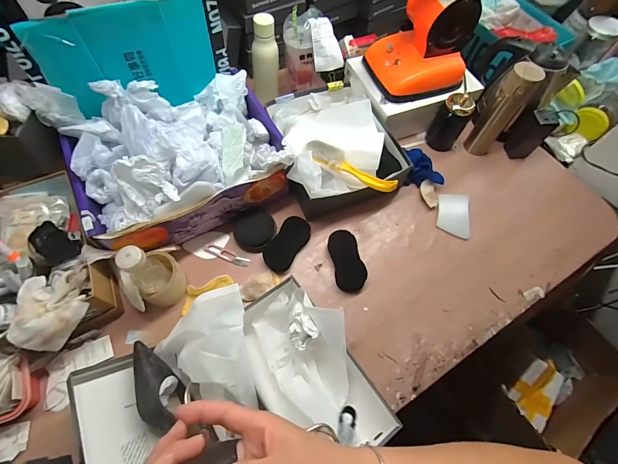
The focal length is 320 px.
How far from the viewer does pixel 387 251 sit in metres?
0.733

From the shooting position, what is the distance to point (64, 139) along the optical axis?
637 mm

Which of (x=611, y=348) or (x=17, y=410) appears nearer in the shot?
(x=17, y=410)

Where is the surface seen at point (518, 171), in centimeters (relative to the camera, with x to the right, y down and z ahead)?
(56.4, -16.5, 87.3)

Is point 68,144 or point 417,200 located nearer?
point 68,144

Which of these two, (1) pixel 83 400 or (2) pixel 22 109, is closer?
(1) pixel 83 400

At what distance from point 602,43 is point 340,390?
3.795 ft

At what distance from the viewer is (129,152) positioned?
0.617 meters

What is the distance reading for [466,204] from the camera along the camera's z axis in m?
0.752

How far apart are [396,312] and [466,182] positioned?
41.5 centimetres

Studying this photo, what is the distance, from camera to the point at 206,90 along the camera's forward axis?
0.704 m

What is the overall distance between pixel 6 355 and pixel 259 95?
2.431ft

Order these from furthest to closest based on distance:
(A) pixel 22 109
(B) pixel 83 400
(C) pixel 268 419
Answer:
(A) pixel 22 109
(B) pixel 83 400
(C) pixel 268 419

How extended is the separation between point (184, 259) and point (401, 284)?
0.474m

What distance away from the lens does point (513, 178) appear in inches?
34.35

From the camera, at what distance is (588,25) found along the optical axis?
2.845ft

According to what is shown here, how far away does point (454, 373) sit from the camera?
43.51 inches

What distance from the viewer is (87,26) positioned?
0.535m

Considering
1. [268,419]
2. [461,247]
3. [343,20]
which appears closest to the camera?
[268,419]

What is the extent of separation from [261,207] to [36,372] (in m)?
0.505

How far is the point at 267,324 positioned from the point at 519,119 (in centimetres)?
77.5

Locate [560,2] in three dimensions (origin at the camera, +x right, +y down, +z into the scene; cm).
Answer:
(73.2, -66.8, 92.2)

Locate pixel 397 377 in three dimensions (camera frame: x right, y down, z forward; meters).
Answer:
(0.165, 0.271, 0.619)
